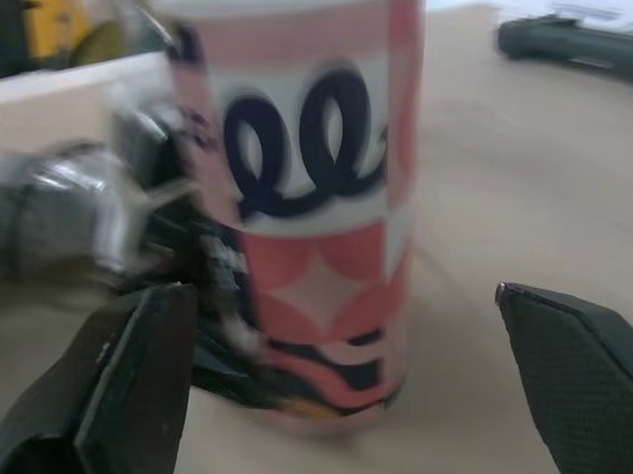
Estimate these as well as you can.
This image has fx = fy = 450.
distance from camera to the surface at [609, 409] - 7 centimeters.
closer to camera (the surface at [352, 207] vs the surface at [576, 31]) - The surface at [352, 207].
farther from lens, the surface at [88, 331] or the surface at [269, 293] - The surface at [269, 293].
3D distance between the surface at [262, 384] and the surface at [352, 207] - 7 centimeters.
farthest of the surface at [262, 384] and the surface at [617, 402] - The surface at [262, 384].
